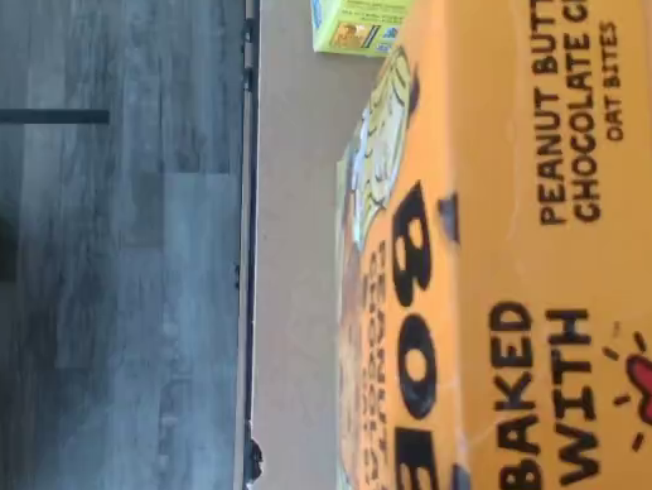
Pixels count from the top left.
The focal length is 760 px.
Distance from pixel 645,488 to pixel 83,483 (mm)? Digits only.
910
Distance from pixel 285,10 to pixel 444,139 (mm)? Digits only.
175
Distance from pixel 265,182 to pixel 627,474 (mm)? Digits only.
179
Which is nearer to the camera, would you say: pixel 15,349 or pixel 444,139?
pixel 444,139
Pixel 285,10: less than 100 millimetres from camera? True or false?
False
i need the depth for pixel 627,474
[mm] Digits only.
113
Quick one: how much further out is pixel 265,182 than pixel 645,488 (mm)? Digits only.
157
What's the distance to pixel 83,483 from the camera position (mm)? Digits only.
922
